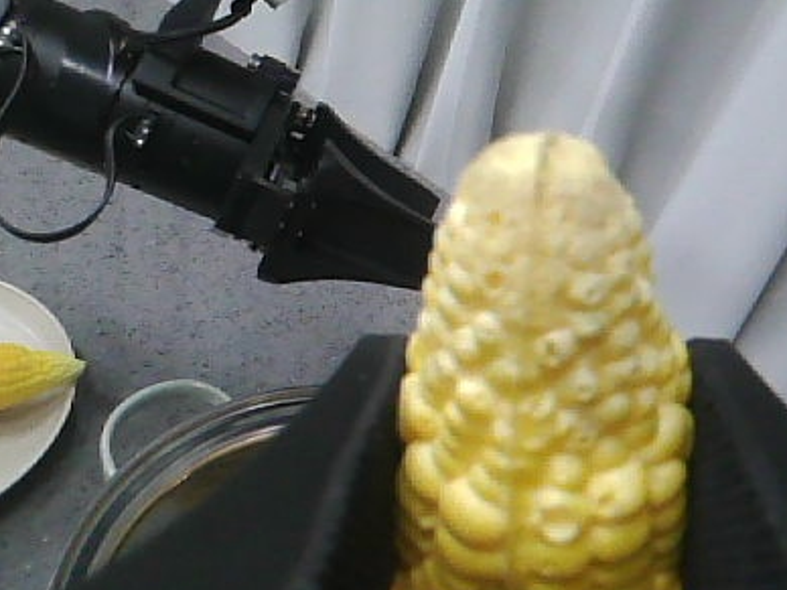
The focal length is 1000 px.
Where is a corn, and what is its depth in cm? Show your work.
Position in the image: (546, 426)
Edges: (400, 406), (684, 406)
Apparent size = 684 − 400 = 284 px
Real size ≈ 3.0 cm
Distance = focal length × real size / apparent size = 1000 × 3.0 / 284 = 10.6 cm
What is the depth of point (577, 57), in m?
0.77
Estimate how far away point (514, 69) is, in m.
0.80
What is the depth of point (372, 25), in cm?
83.6
